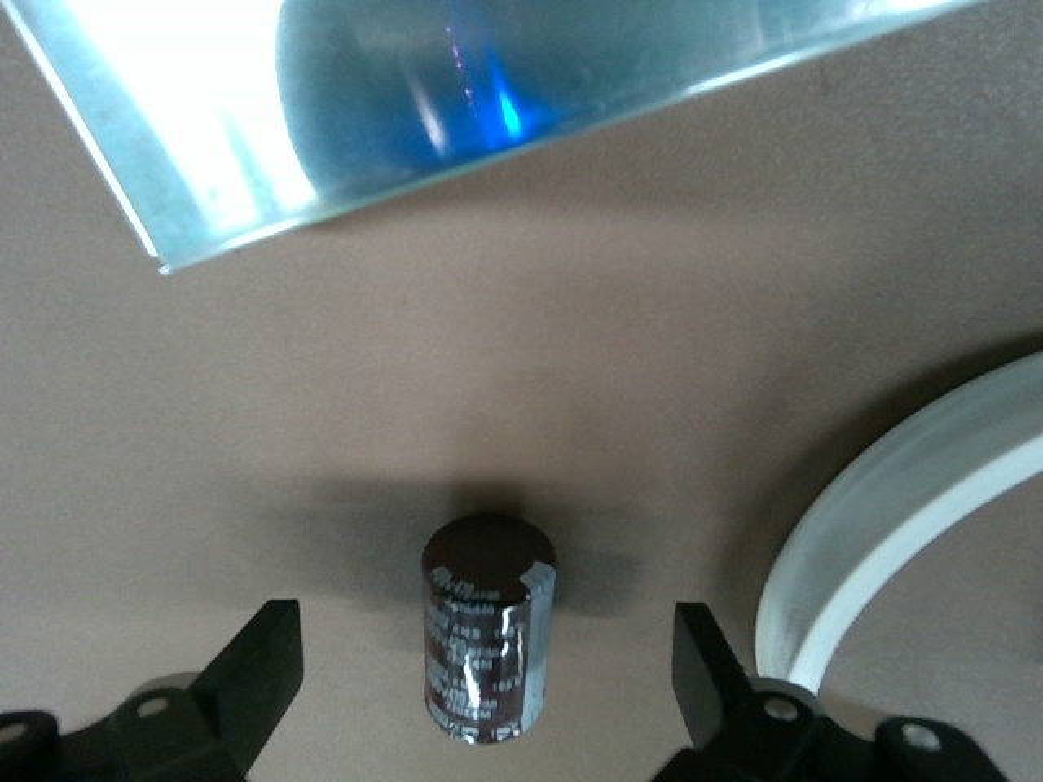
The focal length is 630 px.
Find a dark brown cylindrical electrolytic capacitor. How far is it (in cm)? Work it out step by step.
Pixel: (484, 650)
Edges: (489, 514), (489, 743)
Apparent size = 743 - 514 = 229 px
True size ≈ 5.3 cm
Distance from the camera = focal length * true size / apparent size = 630 * 5.3 / 229 = 14.6 cm
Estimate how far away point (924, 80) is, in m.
0.109
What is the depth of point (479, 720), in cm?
14.4
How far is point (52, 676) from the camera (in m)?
0.185
